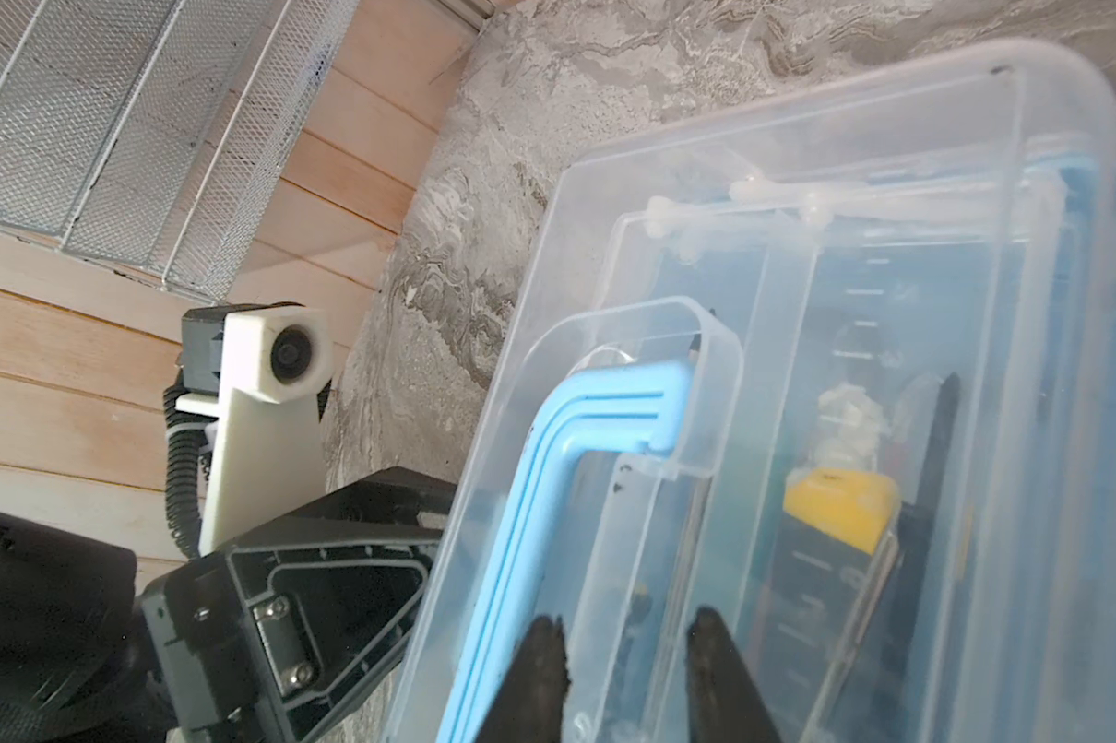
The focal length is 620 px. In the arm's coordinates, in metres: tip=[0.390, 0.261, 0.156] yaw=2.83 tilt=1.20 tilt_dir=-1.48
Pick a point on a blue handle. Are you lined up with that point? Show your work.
Blue handle: pixel (618, 410)
Where the gripper would land if lowered vertically: (961, 673)
Offset right in the picture ≈ -0.013 m
Offset up in the picture ≈ 0.045 m
Picture right, in the arm's axes = (cos(yaw), sin(yaw)) = (cos(2.83), sin(2.83)) = (-0.952, 0.307)
Picture up, in the arm's axes = (-sin(yaw), cos(yaw)) = (-0.307, -0.952)
Move = offset right · picture right + offset up · picture up = -0.013 · (-0.952, 0.307) + 0.045 · (-0.307, -0.952) = (-0.001, -0.047) m
Target = tip + move = (0.390, 0.261) + (-0.001, -0.047) = (0.389, 0.214) m
Distance to move = √((-0.001)² + (-0.047)²) = 0.047 m
Lined up (within 0.02 m)? 0.047 ≥ 0.02, so no
